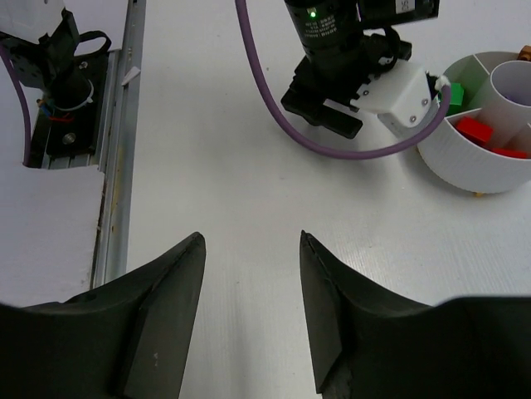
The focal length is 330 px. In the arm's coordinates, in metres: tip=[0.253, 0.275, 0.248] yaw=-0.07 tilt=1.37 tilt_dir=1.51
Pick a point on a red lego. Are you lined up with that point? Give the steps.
Red lego: at (474, 130)
Where the gripper would land, going straight down: (269, 317)
Gap right in the picture ~ 0.213 m
Gap up in the picture ~ 0.167 m
Picture right, in the arm's axes = (cos(yaw), sin(yaw)) = (cos(-0.07), sin(-0.07)) = (0.998, -0.070)
Picture up, in the arm's axes = (-sin(yaw), cos(yaw)) = (0.070, 0.998)
Move = gap right * picture right + gap up * picture up = 0.213 * (0.998, -0.070) + 0.167 * (0.070, 0.998) = (0.224, 0.152) m
Target = tip + move = (0.253, 0.275) + (0.224, 0.152) = (0.477, 0.427) m
Length of the move = sqrt(0.224**2 + 0.152**2) = 0.271 m
Lined up (within 0.02 m)? 0.271 >= 0.02, so no
